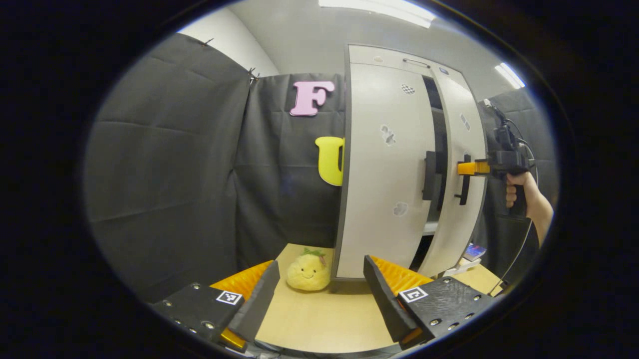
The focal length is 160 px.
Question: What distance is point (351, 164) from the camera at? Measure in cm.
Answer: 41.6 centimeters or so.

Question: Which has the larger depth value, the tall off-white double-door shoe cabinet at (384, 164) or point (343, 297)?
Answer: Point (343, 297) is the more distant one.

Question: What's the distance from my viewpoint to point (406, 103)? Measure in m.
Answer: 0.371 meters.

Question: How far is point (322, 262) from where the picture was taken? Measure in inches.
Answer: It's roughly 21.7 inches from the lens.

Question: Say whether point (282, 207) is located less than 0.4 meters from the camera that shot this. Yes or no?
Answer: no

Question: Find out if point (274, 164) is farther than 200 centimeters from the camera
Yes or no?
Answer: no

